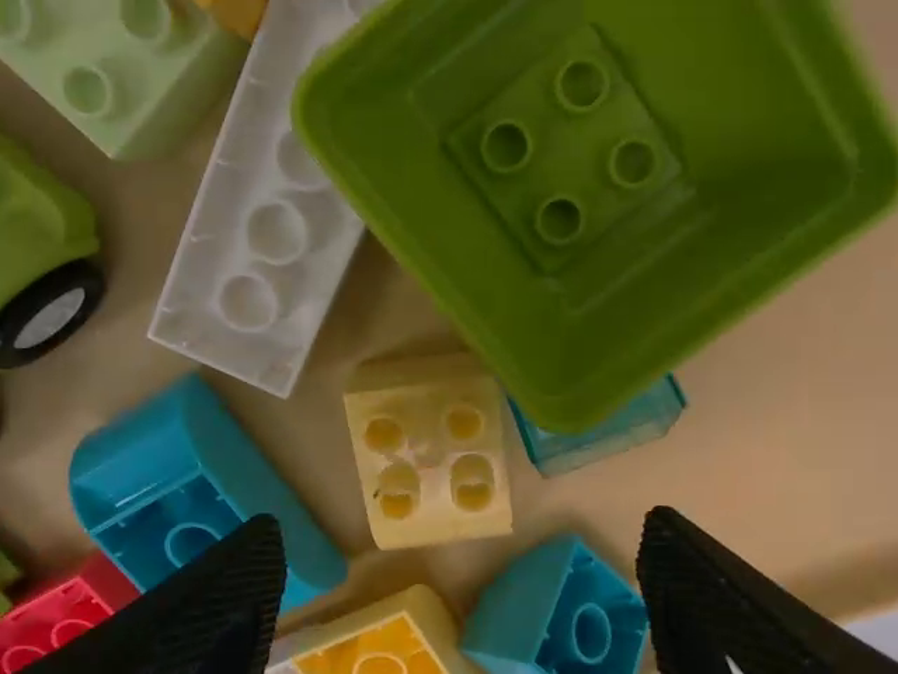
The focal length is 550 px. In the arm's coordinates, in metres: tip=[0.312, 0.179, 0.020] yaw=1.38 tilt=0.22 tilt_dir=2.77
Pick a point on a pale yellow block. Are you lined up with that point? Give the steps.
Pale yellow block: pixel (431, 471)
Spot straight below the gripper: (458, 473)
Error right in the picture ~ -0.006 m
Error up in the picture ~ 0.000 m
Picture right, in the arm's axes = (cos(yaw), sin(yaw)) = (cos(1.38), sin(1.38)) = (0.190, 0.982)
Picture up, in the arm's axes = (-sin(yaw), cos(yaw)) = (-0.982, 0.190)
Move = error right * picture right + error up * picture up = -0.006 * (0.190, 0.982) + 0.000 * (-0.982, 0.190) = (-0.001, -0.006) m
New position = tip + move = (0.312, 0.179) + (-0.001, -0.006) = (0.311, 0.173) m
Length of the move = sqrt((-0.001)**2 + (-0.006)**2) = 0.006 m
Lined up (within 0.02 m)? 0.006 < 0.02, so yes
